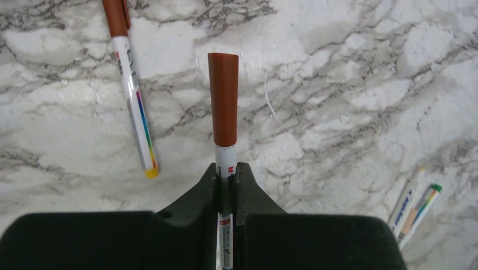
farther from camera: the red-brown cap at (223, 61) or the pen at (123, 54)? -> the pen
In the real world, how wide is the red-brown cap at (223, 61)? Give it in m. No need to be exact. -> 0.01 meters
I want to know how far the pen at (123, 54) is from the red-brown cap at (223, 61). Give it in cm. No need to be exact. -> 10 centimeters
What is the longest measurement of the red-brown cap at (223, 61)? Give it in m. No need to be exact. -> 0.04 meters
